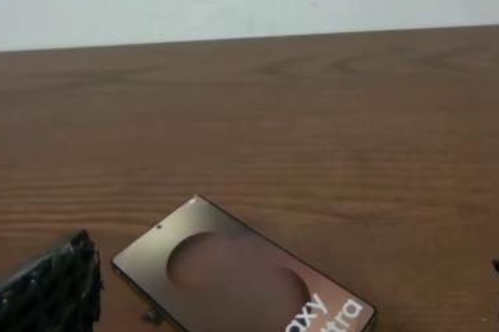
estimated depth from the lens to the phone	0.266 m.
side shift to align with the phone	0.045 m left.
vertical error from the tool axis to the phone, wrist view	0.151 m down.
